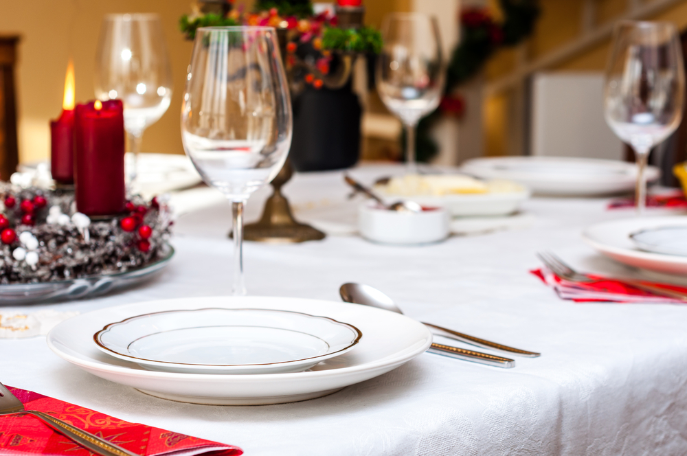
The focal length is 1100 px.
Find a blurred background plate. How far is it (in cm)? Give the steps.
Location: (562, 174)
Endpoints: (463, 167), (657, 178)
Span in the image = √((657 − 463)² + (178 − 167)²) = 194 px
Actual span ≈ 30.1 cm
Distance = focal length × actual span ÷ span in the image = 1100 × 30.1 ÷ 194 = 170.7 cm
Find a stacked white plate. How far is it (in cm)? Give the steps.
Location: (240, 346)
Endpoints: (50, 346), (429, 343)
Span in the image = √((429 − 50)² + (346 − 343)²) = 379 px
Actual span ≈ 26.3 cm
Distance = focal length × actual span ÷ span in the image = 1100 × 26.3 ÷ 379 = 76.3 cm
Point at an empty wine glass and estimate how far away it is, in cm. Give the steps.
Location: (237, 115)
Endpoints: (235, 27), (239, 292)
Span in the image = √((239 − 235)² + (292 − 27)²) = 265 px
Actual span ≈ 20.5 cm
Distance = focal length × actual span ÷ span in the image = 1100 × 20.5 ÷ 265 = 85.1 cm
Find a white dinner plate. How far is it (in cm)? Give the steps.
Location: (250, 389)
Endpoints: (58, 354), (429, 345)
Span in the image = √((429 − 58)² + (354 − 345)²) = 371 px
Actual span ≈ 24.6 cm
Distance = focal length × actual span ÷ span in the image = 1100 × 24.6 ÷ 371 = 72.9 cm
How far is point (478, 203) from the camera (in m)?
1.435
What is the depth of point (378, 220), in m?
1.289
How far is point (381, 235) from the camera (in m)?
1.289
